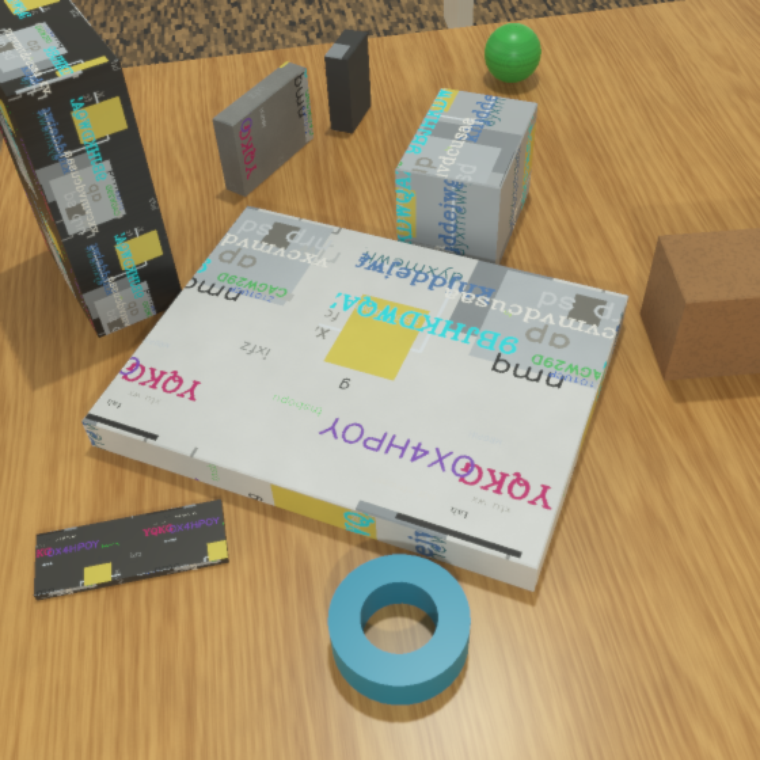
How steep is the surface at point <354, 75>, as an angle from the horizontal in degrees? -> 89 deg
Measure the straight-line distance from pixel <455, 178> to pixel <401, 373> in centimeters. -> 11.3 centimeters
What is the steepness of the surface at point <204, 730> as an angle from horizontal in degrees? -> 0 deg
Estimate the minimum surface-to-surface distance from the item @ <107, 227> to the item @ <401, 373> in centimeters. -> 0.8 centimeters
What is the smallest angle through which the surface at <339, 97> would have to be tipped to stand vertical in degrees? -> 0 deg
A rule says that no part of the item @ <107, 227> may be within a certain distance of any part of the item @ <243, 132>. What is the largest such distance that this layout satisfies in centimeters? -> 6.4 centimeters
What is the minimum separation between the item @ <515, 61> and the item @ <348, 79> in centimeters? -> 8.5 centimeters
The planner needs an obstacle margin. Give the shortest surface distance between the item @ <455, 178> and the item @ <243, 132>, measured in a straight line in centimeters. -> 9.4 centimeters
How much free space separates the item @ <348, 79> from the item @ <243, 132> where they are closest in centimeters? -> 1.4 centimeters
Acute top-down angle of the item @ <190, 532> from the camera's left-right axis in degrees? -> 12 deg
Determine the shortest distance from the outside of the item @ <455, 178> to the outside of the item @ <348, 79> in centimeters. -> 7.4 centimeters
